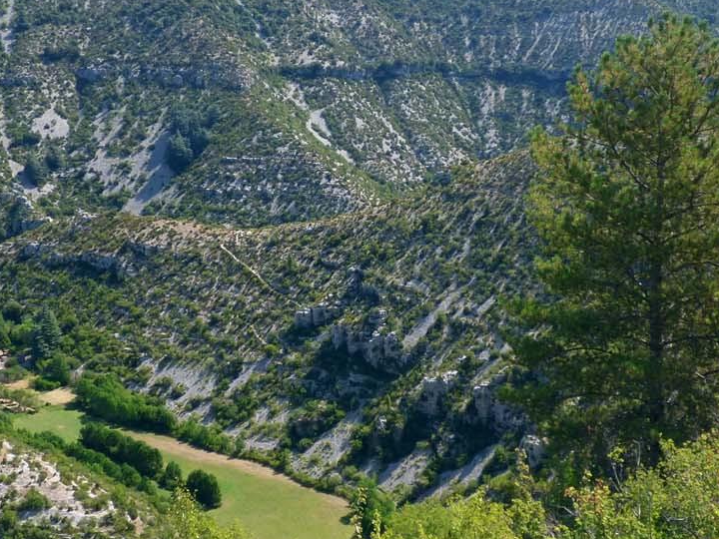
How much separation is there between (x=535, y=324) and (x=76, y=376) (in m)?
45.9

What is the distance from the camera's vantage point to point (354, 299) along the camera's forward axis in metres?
46.7

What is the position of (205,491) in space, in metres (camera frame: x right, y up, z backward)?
(-6.59, -9.52, -38.01)

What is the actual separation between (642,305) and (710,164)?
1.90 meters

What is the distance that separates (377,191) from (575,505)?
69.1 meters

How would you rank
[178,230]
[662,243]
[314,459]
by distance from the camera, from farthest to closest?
[178,230], [314,459], [662,243]

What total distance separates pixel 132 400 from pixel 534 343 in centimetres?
3977

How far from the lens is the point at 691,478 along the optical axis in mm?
6643

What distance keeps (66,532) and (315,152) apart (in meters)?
50.4

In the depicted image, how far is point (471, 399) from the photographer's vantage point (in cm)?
3617

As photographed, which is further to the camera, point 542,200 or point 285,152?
point 285,152

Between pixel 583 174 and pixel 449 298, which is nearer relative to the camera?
pixel 583 174

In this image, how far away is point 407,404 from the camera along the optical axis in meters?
39.0

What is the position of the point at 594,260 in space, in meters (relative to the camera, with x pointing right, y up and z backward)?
(2.93, 0.12, -10.92)

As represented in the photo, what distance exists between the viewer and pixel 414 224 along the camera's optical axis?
4710cm

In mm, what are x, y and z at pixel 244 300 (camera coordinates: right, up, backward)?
(-6703, -1815, -51502)

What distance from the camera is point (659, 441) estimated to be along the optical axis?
33.6 ft

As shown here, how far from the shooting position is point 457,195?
1840 inches

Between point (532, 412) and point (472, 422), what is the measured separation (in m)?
24.9

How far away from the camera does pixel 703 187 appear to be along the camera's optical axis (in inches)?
414

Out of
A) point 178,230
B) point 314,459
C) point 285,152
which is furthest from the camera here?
point 285,152

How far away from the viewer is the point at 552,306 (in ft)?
37.3

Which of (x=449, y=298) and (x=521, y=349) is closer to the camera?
(x=521, y=349)
